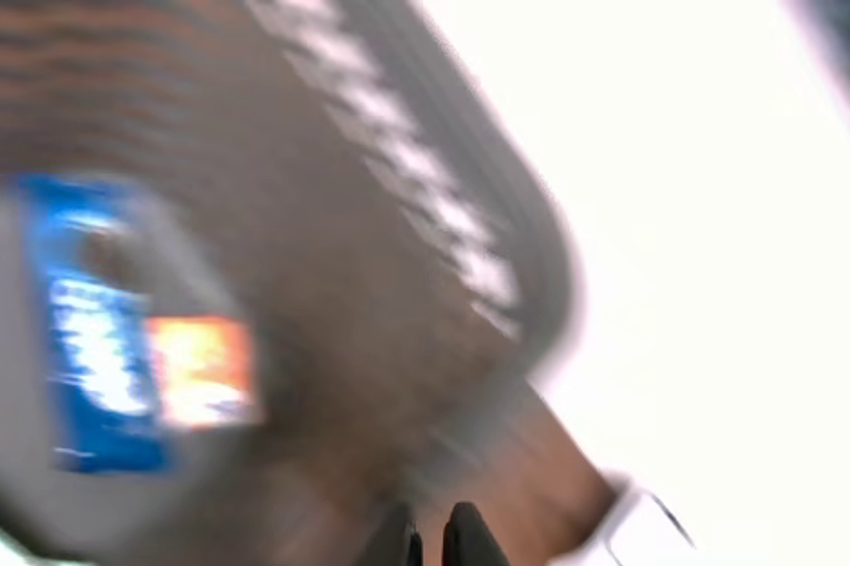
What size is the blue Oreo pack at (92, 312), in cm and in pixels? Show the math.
True span ≈ 18.8 cm
Edge pixels: (73, 180), (115, 470)
Span in the image = √((115 − 73)² + (470 − 180)²) = 293 px
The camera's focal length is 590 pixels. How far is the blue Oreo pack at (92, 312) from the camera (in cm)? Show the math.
Distance from the camera = focal length × true span ÷ span in the image = 590 × 18.8 ÷ 293 = 37.9 cm
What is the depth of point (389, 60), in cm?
29.8
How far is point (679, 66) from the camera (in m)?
0.445
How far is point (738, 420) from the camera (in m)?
0.552
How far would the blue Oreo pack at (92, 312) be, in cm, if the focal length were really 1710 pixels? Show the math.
Distance from the camera = focal length × true span ÷ span in the image = 1710 × 18.8 ÷ 293 = 109.7 cm
